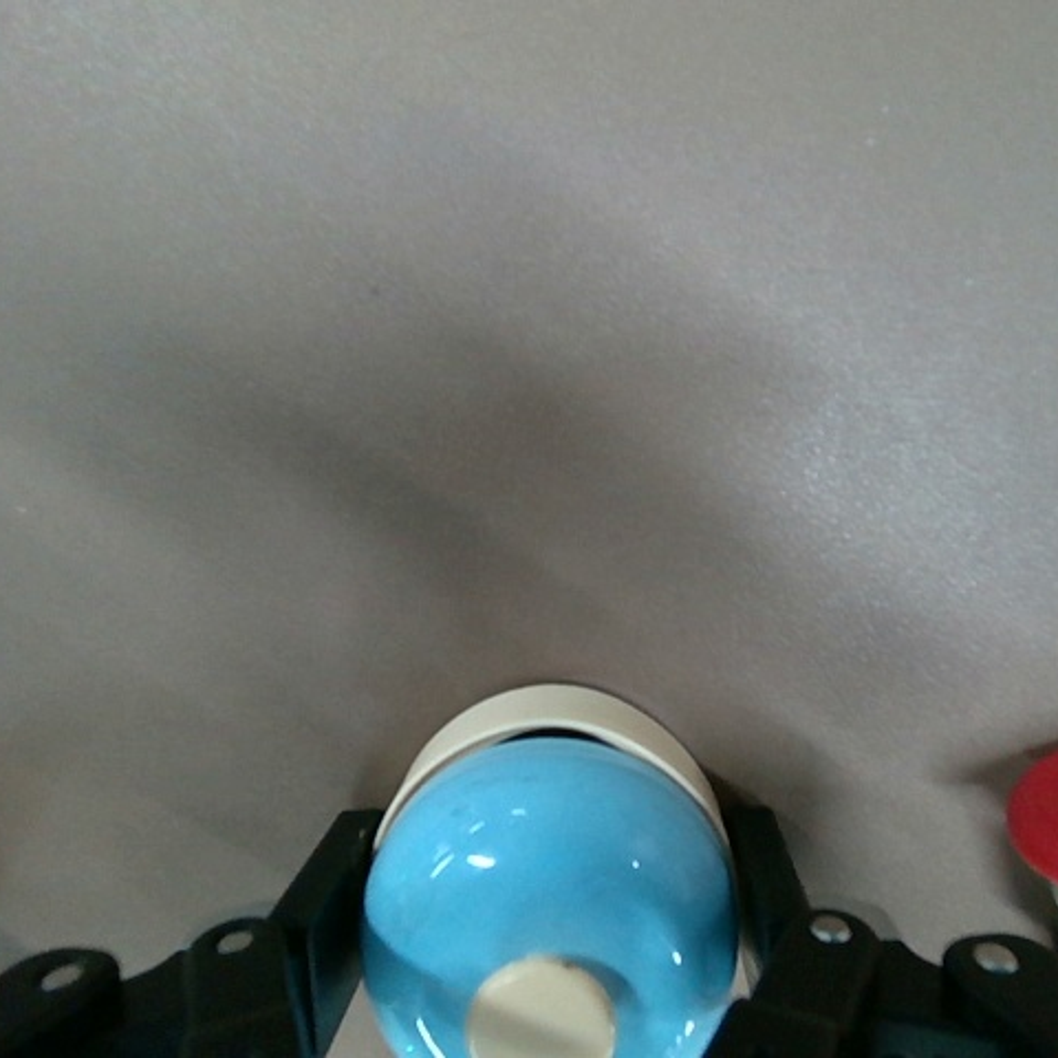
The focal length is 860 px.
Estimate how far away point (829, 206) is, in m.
0.131
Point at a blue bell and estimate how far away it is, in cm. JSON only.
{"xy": [552, 893], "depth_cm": 11.4}
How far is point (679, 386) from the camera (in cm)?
13.5
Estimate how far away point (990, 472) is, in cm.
13.6
